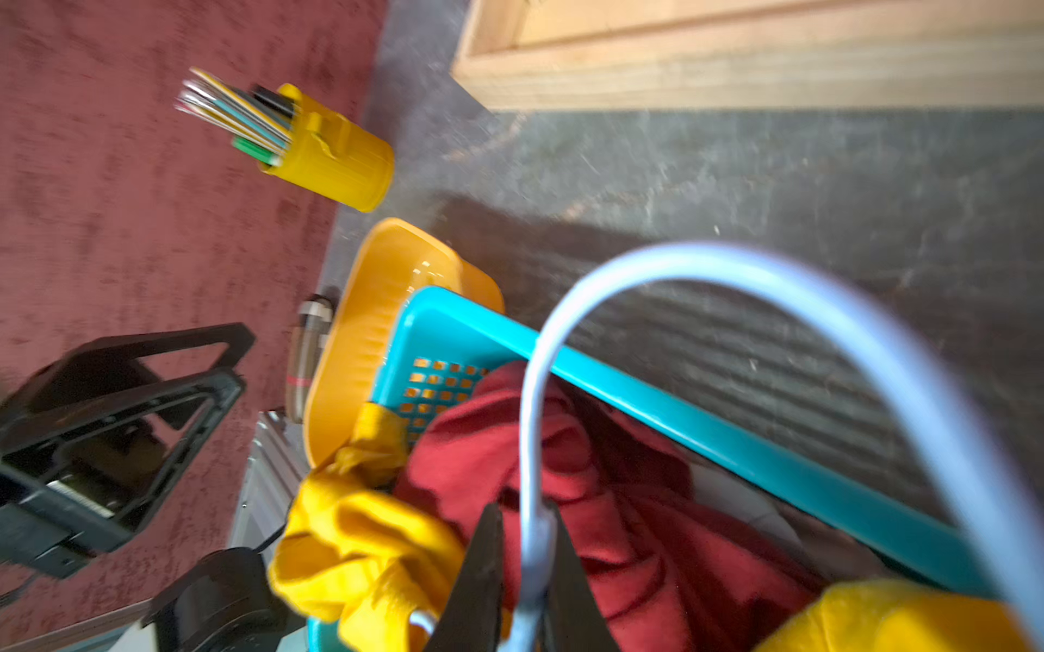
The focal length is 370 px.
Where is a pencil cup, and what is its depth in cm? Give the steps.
Position in the image: (339, 161)
Opposite edges: (313, 190), (342, 116)
Size in pixels = sqrt((342 - 313)^2 + (190 - 116)^2) = 79 px
Actual size: about 8.6 cm
Depth = focal length * actual size / size in pixels = 370 * 8.6 / 79 = 40.3 cm
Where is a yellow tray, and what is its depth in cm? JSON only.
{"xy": [404, 261], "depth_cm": 38.3}
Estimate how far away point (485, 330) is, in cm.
19.6
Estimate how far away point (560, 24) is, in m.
0.322
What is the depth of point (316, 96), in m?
0.555
